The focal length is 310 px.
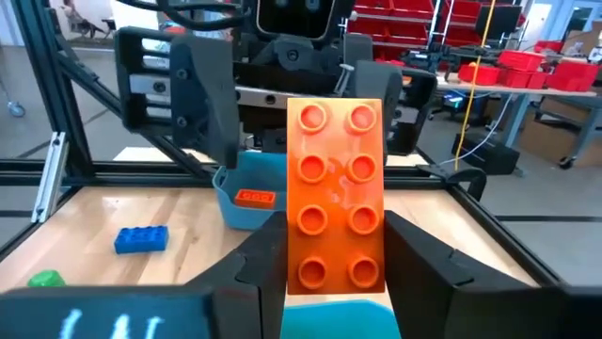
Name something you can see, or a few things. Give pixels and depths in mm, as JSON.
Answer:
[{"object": "block", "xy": [335, 192], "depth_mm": 100}]

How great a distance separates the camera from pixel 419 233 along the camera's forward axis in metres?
0.085

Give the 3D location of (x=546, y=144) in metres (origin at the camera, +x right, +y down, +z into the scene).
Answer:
(2.531, -0.278, 3.150)

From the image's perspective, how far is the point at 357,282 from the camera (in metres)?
0.094

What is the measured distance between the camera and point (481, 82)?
8.328 ft

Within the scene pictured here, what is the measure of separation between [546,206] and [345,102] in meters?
2.894

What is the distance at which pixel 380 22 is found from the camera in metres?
4.407

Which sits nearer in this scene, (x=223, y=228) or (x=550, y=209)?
(x=223, y=228)

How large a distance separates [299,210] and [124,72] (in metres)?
0.128

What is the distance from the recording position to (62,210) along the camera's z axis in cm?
49.5

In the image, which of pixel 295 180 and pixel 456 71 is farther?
pixel 456 71

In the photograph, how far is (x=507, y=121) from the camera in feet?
9.974

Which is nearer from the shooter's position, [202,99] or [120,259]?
[202,99]

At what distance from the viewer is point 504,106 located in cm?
295.5

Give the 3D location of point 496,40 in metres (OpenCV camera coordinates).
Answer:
(2.509, -1.691, 3.931)

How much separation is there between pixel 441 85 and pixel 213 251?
8.220 feet

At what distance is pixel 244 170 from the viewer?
0.555 m

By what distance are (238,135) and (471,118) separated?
4911 millimetres
